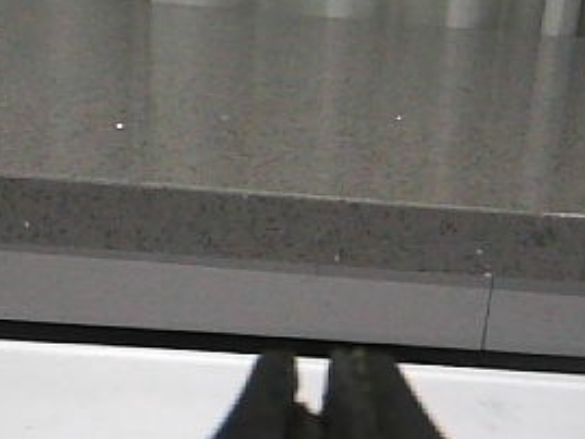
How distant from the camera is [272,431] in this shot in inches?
3.98

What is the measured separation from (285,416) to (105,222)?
1.590 ft

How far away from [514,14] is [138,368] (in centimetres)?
76.5

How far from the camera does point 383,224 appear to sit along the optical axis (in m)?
0.576

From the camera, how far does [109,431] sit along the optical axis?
51.5 centimetres

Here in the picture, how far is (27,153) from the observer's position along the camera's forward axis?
0.608 m

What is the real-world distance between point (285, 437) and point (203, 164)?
1.705ft

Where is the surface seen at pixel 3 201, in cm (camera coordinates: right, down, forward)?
(-15.4, -1.0, 57.6)

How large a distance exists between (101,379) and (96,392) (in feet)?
0.044

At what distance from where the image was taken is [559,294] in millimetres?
593

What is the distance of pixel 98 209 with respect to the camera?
0.576 metres

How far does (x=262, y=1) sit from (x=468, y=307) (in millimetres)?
675

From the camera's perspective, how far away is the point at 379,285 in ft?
1.960

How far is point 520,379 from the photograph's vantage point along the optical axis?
0.594 metres

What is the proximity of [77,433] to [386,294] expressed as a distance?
186 millimetres

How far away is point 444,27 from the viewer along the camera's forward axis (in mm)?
1155

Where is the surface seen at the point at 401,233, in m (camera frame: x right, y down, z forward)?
(0.059, 0.008, 0.578)

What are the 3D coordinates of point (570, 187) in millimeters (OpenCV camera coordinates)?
(164, -19, 622)
